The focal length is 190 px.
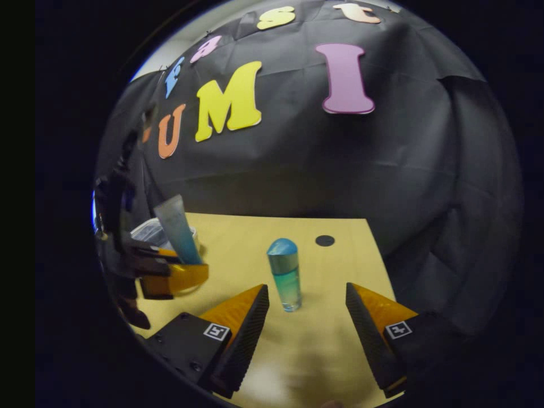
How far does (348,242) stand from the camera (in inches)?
18.50

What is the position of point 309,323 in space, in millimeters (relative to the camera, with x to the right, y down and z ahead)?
(53, 244, 246)

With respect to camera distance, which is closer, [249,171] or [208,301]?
[208,301]

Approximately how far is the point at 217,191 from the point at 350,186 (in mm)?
532

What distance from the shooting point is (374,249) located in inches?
16.22

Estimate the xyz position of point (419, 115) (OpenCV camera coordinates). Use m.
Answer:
(0.477, -0.361, 0.375)

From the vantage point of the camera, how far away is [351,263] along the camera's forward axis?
38.2 cm

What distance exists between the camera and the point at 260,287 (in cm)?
13.9

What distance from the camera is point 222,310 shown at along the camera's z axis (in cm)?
9.7

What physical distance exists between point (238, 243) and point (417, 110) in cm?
79.8

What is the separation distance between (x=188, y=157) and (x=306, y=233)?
64.4cm

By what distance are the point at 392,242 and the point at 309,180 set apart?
0.462 metres

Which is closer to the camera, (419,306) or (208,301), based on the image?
(208,301)

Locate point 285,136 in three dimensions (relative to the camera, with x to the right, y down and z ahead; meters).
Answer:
(0.035, -0.255, 0.553)

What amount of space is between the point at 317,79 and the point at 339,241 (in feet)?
1.946

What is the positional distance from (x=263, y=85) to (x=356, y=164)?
1.532 feet

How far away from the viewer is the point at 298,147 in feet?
1.830

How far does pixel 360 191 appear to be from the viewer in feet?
1.831

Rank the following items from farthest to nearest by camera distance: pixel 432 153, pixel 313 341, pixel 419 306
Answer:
pixel 419 306 > pixel 432 153 > pixel 313 341

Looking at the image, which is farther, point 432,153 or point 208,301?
point 432,153

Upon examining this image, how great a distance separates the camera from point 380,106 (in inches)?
16.15

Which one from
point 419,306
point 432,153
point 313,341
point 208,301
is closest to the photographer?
point 313,341

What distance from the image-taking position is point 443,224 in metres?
0.501
